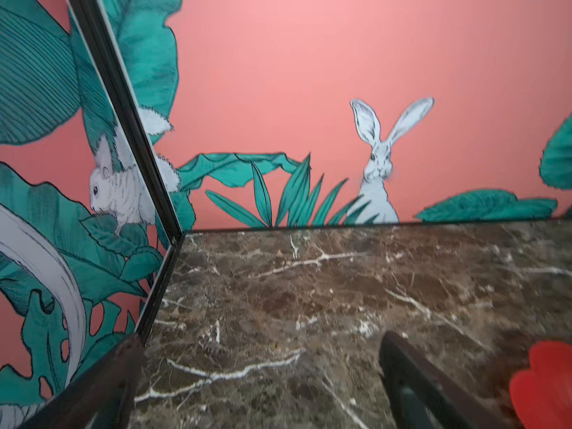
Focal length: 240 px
### Judging by depth only, is the spot at pixel (x=302, y=209) nearer to the viewer than the spot at pixel (x=393, y=118)? (Y/N)
N

### Judging by depth only, is the spot at pixel (x=423, y=156) nearer to the viewer than the spot at pixel (x=263, y=353)? (Y/N)
N

### Judging by depth only, is the spot at pixel (x=20, y=350) nearer to the viewer than the spot at pixel (x=149, y=164)? (Y/N)
Y

### camera to the spot at pixel (x=130, y=329) distance pls
In cm, please. A rough figure will do. Tell me briefly.
47 centimeters.

### distance the spot at pixel (x=149, y=164) and the spot at pixel (x=130, y=329)
In cm, please. A rough figure will do. Tell me briefly.
It's about 34 centimeters.

